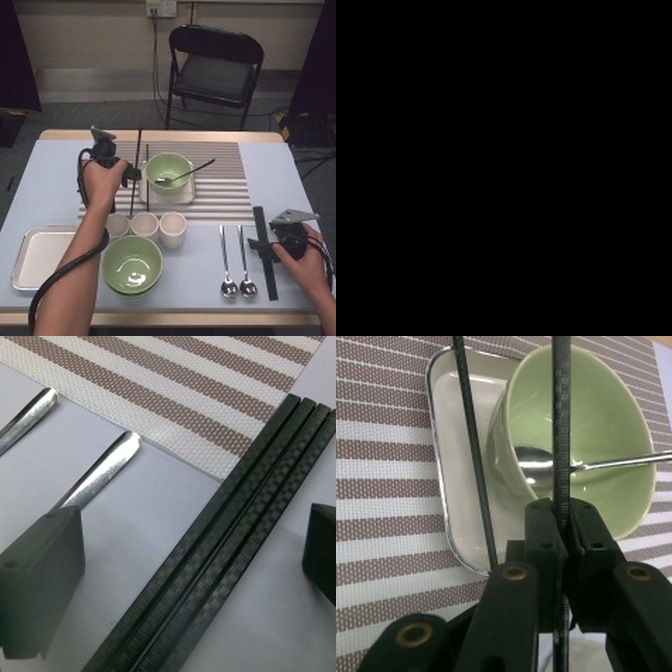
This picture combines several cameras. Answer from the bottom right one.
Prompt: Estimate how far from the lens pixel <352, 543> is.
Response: 17.0 centimeters

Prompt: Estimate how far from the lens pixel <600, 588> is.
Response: 7.7 centimeters

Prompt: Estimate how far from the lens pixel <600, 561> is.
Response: 7.5 centimeters

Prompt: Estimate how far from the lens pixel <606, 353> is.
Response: 31.8 centimeters

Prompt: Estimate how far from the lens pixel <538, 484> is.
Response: 20.6 centimeters

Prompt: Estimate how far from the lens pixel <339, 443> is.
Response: 17.6 centimeters

